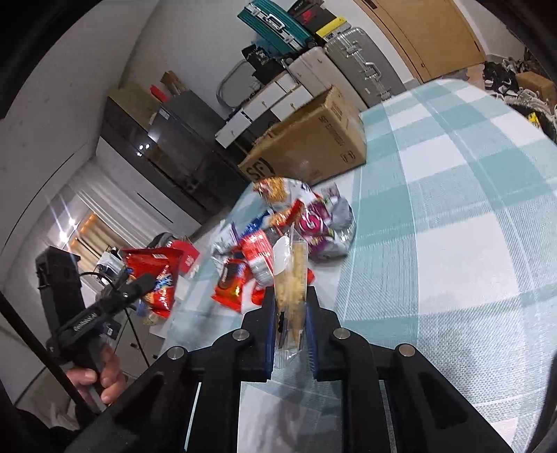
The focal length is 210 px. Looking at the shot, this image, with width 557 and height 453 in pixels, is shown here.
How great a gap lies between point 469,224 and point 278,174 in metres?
0.34

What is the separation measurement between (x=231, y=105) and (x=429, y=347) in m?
2.88

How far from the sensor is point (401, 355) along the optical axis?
0.06 metres

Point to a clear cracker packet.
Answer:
(292,279)

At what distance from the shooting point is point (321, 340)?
7.8cm

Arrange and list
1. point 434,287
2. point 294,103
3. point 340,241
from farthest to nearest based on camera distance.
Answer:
1. point 294,103
2. point 340,241
3. point 434,287

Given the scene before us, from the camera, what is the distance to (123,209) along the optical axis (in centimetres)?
320.2

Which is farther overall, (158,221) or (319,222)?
(158,221)

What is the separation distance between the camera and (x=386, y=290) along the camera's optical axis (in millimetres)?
183

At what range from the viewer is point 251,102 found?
1764 mm

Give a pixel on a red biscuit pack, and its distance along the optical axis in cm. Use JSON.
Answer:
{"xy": [231, 286], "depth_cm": 33.0}

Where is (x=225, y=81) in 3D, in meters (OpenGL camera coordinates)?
(-0.735, 1.922, -1.978)

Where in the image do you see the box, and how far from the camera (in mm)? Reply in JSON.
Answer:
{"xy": [313, 146], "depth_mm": 341}

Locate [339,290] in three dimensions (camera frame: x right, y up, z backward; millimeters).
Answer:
(58, -54, -223)

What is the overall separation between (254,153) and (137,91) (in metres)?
3.46

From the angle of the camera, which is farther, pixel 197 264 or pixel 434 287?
pixel 197 264

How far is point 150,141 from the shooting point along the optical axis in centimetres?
238.5

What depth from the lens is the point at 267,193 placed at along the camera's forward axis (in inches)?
13.19

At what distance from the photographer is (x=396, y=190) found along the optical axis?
9.75 inches

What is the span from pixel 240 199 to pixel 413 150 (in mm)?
581
